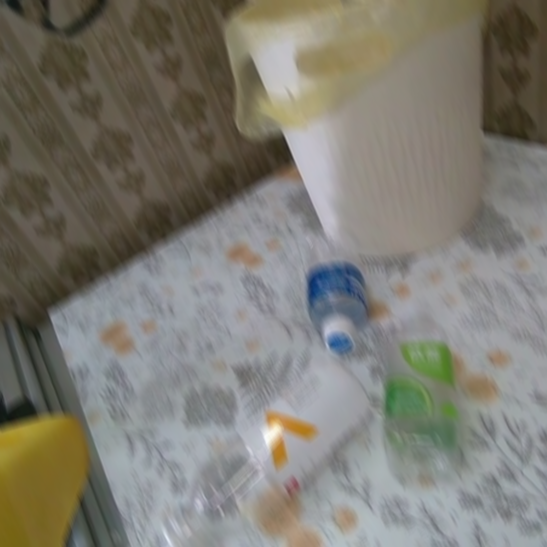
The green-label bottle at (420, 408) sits 29.1 centimetres from the gripper's fingertips.
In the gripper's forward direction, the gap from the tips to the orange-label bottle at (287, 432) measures 20.6 centimetres.
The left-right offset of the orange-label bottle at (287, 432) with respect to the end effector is 2.1 centimetres left.
